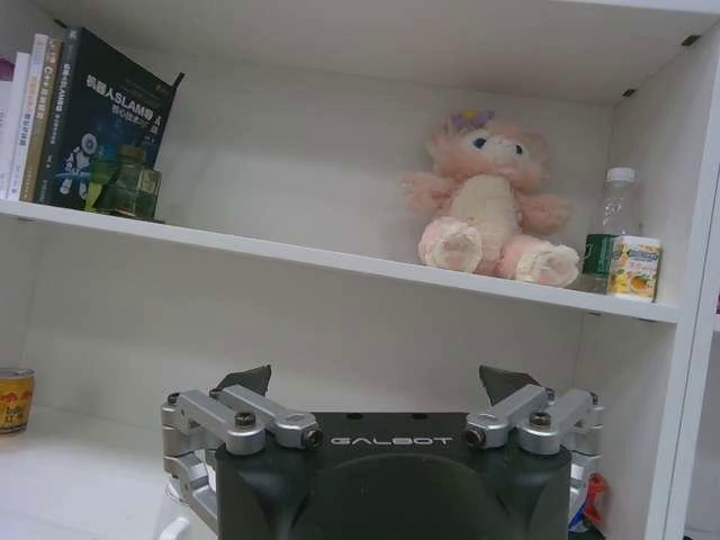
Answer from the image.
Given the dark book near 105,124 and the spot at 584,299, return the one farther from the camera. Probably the dark book near 105,124.
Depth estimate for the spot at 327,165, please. 75.9 cm.
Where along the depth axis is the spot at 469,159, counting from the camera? Maybe 63.9 cm.
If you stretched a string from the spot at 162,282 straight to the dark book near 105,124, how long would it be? Close to 27.3 cm.
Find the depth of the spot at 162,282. Maybe 77.9 cm.
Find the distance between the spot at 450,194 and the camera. Roughly 64.0 cm from the viewpoint.
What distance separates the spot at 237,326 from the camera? Depth: 76.5 cm.
